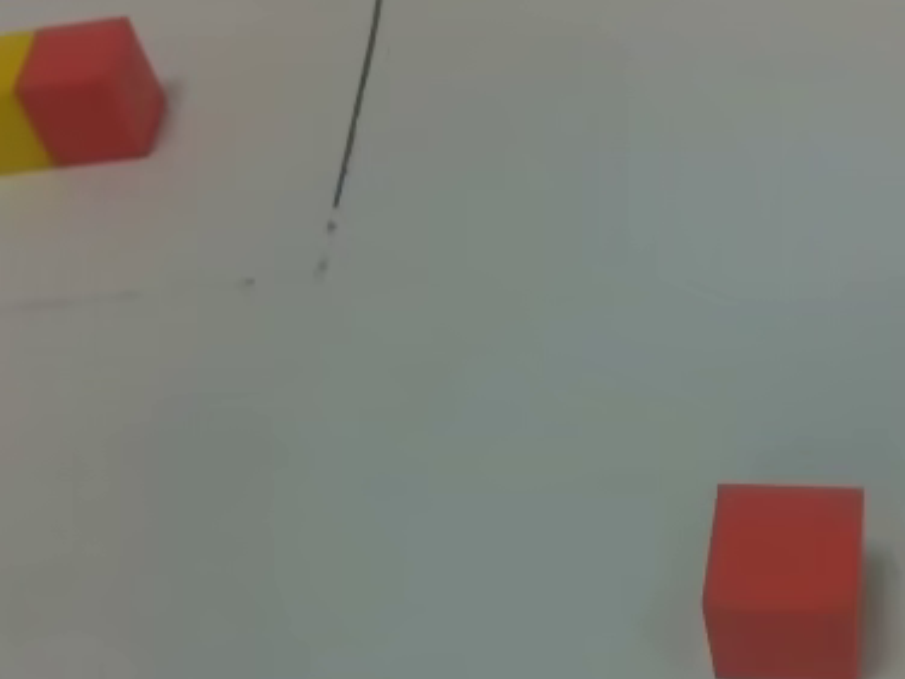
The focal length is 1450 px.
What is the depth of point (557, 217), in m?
0.534
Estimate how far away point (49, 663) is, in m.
0.447
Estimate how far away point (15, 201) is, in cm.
60.3
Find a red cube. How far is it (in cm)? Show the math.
Pixel: (788, 581)
Endpoints: (704, 586), (862, 586)
Size in the image = 862 - 704 = 158 px
Physical size ≈ 4.0 cm
Depth = focal length · physical size / size in the image = 1450 · 4.0 / 158 = 36.7 cm
